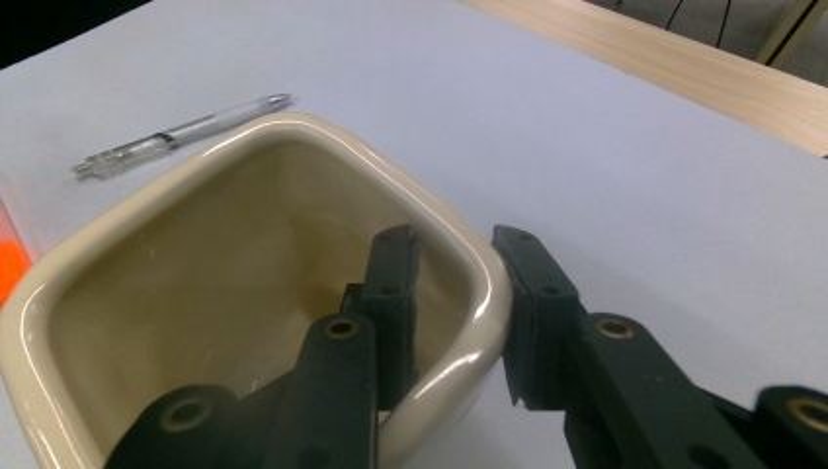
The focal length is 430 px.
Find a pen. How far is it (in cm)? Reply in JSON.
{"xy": [108, 163], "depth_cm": 27.5}
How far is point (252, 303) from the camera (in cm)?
13.7
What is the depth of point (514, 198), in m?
0.25
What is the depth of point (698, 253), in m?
0.22
